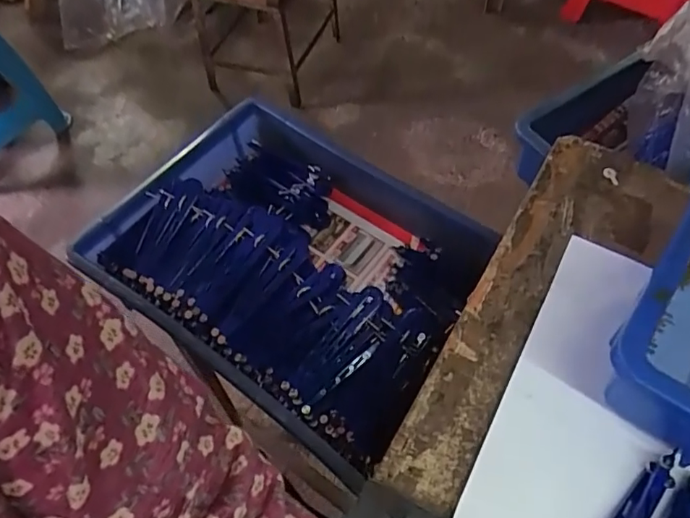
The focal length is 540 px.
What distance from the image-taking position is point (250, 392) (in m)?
0.462

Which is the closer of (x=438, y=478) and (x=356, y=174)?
(x=438, y=478)

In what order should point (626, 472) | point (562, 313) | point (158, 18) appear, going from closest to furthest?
point (626, 472) → point (562, 313) → point (158, 18)

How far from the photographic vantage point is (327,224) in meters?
0.660

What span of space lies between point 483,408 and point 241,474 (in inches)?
6.43

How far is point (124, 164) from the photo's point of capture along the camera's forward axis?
1526mm

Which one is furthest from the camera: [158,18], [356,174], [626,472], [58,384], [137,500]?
[158,18]

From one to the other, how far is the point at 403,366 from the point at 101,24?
7.002 feet

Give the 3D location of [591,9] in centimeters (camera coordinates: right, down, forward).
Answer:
(71.0, -71.8, 154.6)

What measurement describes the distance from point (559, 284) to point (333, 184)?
1.118 ft

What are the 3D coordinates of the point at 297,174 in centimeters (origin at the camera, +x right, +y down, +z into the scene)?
(-5.9, -10.5, 67.4)

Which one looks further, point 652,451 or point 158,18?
point 158,18

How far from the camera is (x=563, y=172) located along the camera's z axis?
45.5 cm

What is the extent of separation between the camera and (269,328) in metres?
0.511

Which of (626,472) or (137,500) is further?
(626,472)

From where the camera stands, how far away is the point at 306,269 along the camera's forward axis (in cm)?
51.8

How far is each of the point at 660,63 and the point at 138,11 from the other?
1.980m

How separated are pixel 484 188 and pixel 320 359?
1085 mm

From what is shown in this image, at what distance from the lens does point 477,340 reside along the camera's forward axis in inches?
14.75

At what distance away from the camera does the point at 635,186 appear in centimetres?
45.0

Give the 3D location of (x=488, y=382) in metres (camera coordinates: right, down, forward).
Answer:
(0.095, 0.082, 0.358)

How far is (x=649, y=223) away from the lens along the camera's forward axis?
16.75 inches

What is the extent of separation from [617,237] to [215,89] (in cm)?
165.6
